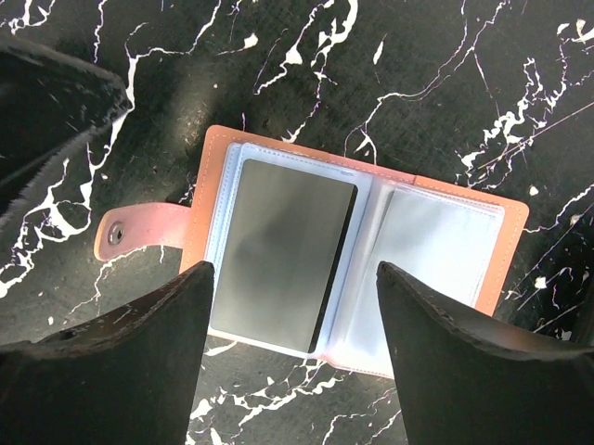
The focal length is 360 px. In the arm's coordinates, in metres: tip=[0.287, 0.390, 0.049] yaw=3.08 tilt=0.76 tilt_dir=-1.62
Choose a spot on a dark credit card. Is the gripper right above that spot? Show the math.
Dark credit card: pixel (278, 246)
Going straight down, the gripper lands at: (297, 261)
Gap right in the image ≈ -0.008 m
Gap up in the image ≈ 0.007 m
Image right, in the arm's axes = (cos(yaw), sin(yaw)) = (cos(3.08), sin(3.08)) = (-0.998, 0.062)
Image up, in the arm's axes = (-sin(yaw), cos(yaw)) = (-0.062, -0.998)
Move = gap right × image right + gap up × image up = -0.008 × (-0.998, 0.062) + 0.007 × (-0.062, -0.998) = (0.008, -0.007) m
Target = tip + move = (0.287, 0.390) + (0.008, -0.007) = (0.295, 0.383) m
Distance to move = √(0.008² + (-0.007)²) = 0.011 m
Lined up (within 0.02 m)? 0.011 < 0.02, so yes
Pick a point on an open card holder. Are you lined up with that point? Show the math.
Open card holder: pixel (432, 246)
Going straight down, the gripper lands at: (297, 261)
Gap right in the image ≈ 0.065 m
Gap up in the image ≈ 0.006 m
Image right, in the arm's axes = (cos(yaw), sin(yaw)) = (cos(3.08), sin(3.08)) = (-0.998, 0.062)
Image up, in the arm's axes = (-sin(yaw), cos(yaw)) = (-0.062, -0.998)
Move = gap right × image right + gap up × image up = 0.065 × (-0.998, 0.062) + 0.006 × (-0.062, -0.998) = (-0.065, -0.002) m
Target = tip + move = (0.287, 0.390) + (-0.065, -0.002) = (0.222, 0.388) m
Distance to move = √((-0.065)² + (-0.002)²) = 0.065 m
Lined up (within 0.02 m)? 0.065 ≥ 0.02, so no
